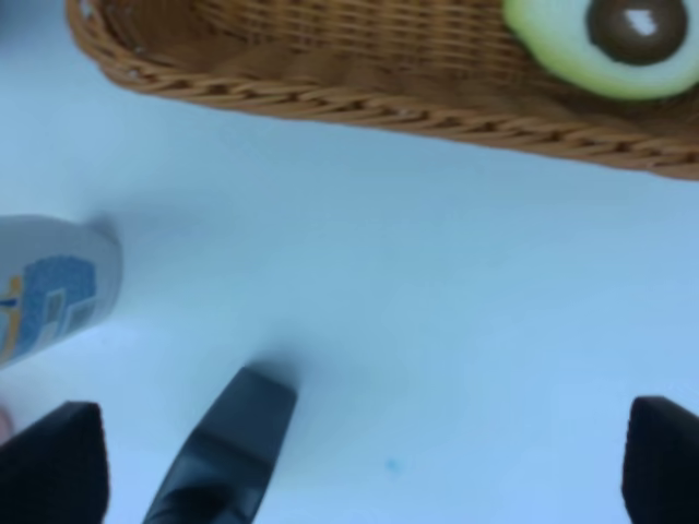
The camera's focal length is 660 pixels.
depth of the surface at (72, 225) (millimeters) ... 289
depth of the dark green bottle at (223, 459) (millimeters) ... 240
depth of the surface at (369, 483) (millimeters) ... 338
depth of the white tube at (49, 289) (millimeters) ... 258
